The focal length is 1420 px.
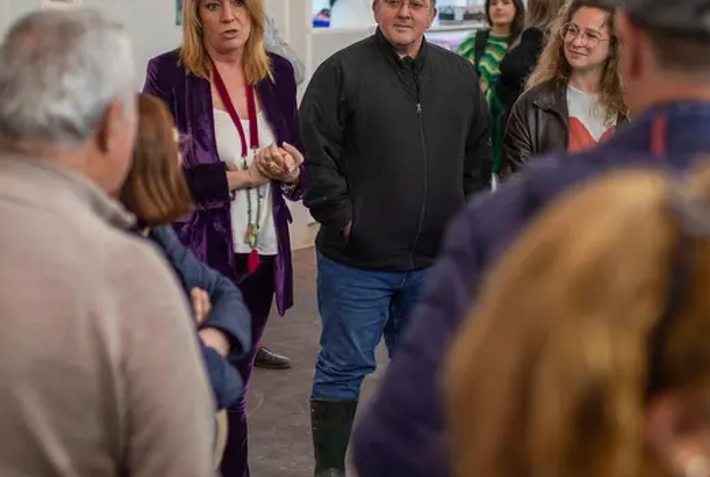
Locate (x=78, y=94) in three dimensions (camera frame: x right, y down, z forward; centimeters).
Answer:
(-38, -20, 196)

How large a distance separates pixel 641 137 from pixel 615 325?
66 centimetres

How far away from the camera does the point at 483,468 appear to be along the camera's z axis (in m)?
1.04

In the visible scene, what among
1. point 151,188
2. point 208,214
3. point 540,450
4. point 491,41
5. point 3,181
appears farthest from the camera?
point 491,41

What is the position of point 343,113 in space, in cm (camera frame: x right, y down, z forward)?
(-4, -40, 454)

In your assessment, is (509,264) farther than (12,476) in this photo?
No

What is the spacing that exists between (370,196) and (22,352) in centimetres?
275

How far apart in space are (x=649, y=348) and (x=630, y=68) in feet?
2.39

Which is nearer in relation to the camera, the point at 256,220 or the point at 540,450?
the point at 540,450

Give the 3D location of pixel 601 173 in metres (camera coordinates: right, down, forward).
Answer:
(0.28, -0.07, 1.61)

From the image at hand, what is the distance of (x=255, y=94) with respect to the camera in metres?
4.22

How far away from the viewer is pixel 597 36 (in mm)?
4507

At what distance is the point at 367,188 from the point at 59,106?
2.62 meters

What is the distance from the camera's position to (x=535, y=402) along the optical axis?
101cm

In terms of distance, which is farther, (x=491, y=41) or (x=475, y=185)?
(x=491, y=41)

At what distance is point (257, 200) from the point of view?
418 centimetres

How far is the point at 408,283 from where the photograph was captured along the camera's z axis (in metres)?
4.57

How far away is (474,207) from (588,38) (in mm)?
2928

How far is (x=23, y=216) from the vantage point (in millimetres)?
1865

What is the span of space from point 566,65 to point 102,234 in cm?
295

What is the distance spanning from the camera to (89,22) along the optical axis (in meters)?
2.01

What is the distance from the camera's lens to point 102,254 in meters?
1.88

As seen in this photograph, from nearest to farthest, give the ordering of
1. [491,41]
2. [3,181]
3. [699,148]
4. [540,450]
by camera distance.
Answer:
[540,450]
[699,148]
[3,181]
[491,41]
